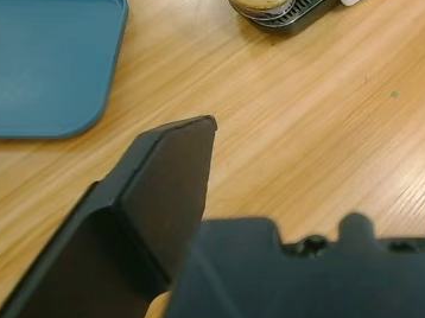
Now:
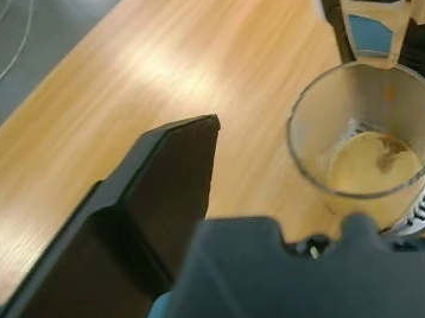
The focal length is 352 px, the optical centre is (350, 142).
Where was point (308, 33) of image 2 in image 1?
out of view
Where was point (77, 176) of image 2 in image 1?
out of view
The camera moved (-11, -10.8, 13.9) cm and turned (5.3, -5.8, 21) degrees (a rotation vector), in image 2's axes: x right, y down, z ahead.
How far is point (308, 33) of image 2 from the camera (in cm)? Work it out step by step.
Match in image 1: out of view, so can't triangulate
Estimated depth ≈ 33.7 cm
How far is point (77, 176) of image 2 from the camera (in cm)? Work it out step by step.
Match in image 1: out of view, so can't triangulate
Estimated depth ≈ 29.5 cm
